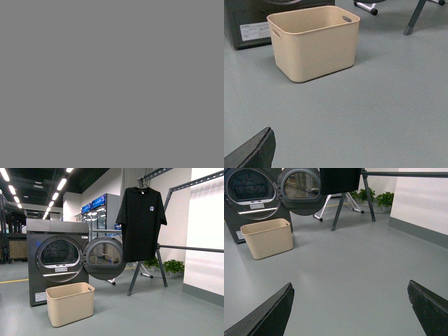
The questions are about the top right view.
**I'm trying to figure out how much farther back the surface at column 353, row 60 is than the hamper at column 315, row 41. Any idea, in centimeters?**
Roughly 17.6 centimeters.

**Estimate how far from the lens the surface at column 272, row 146 is. Measure in centimeters.**
Depth: 10.2 centimeters.

**How far do you reckon the hamper at column 315, row 41 is from the surface at column 353, row 60, in centimeters?**
About 25.3 centimeters, straight-line.

**How much more remote from the camera is the surface at column 245, row 40 than the surface at column 348, row 30, in centimeters?**
The surface at column 245, row 40 is 20.2 centimeters farther back.

**camera to the surface at column 294, row 74 distance pls
Measure in centimeters.**
It's 113.7 centimeters away.

